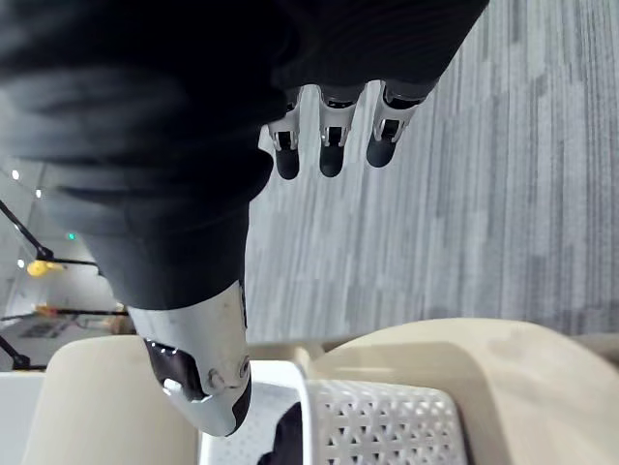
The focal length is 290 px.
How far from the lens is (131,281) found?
0.063 m

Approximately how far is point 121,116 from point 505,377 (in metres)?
0.319

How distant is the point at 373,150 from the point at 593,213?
0.562 meters

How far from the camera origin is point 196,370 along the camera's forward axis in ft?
0.260

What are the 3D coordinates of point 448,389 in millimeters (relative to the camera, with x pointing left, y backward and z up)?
(-139, -276, -139)

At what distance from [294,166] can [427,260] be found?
0.646m

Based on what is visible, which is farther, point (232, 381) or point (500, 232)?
point (500, 232)

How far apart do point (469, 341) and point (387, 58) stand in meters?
0.284

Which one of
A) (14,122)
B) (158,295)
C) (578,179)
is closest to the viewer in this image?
(14,122)

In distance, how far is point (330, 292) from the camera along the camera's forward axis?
1.027 metres

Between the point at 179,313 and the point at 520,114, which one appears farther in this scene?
the point at 520,114

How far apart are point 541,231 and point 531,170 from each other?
0.426ft

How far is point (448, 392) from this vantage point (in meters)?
0.273

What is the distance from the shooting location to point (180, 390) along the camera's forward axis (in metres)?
0.082

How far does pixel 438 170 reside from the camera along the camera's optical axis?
0.775m

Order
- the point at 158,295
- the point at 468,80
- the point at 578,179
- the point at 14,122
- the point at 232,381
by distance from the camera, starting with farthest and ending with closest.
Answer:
the point at 468,80
the point at 578,179
the point at 232,381
the point at 158,295
the point at 14,122

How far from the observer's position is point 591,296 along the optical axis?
0.477 meters

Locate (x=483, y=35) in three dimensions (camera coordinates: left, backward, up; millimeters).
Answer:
(-471, -751, 540)

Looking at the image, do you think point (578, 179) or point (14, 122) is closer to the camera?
point (14, 122)

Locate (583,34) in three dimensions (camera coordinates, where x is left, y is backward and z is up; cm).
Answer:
(-56.0, -55.7, 41.5)

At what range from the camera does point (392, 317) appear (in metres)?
0.790

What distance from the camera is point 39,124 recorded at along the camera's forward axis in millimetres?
44

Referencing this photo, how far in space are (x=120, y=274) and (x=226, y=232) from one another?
0.024m
